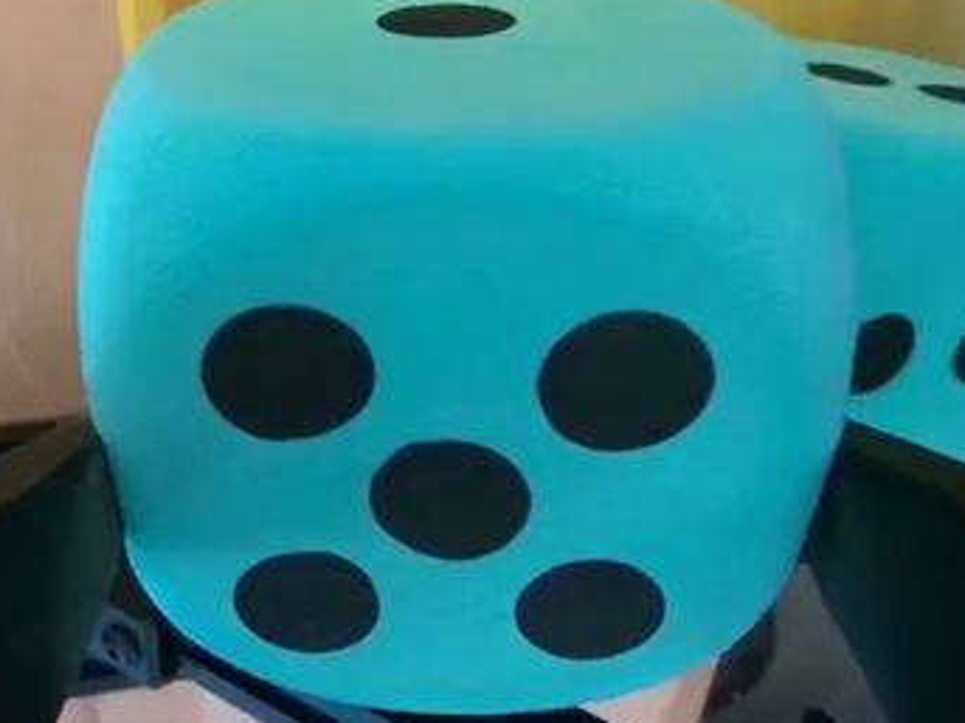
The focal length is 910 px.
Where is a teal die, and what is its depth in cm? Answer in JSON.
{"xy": [457, 336], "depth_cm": 8.5}
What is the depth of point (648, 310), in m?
0.084
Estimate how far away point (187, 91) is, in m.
0.091
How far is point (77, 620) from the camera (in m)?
0.093
